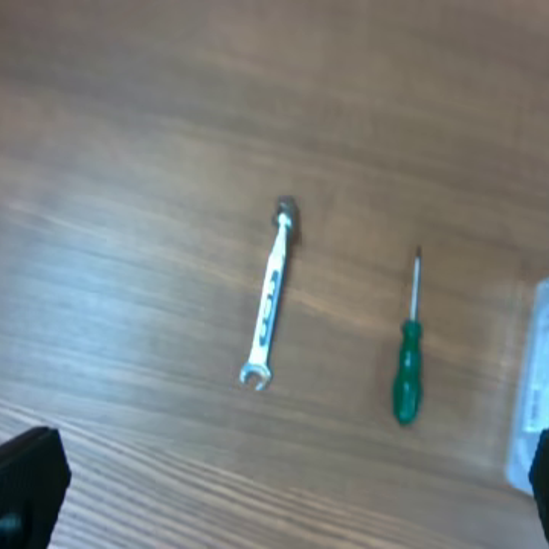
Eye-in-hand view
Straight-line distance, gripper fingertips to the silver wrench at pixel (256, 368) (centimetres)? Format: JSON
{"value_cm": 25.7}

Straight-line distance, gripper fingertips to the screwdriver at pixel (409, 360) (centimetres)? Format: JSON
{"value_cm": 27.4}

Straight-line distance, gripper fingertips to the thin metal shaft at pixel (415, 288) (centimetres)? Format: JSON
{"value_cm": 30.2}

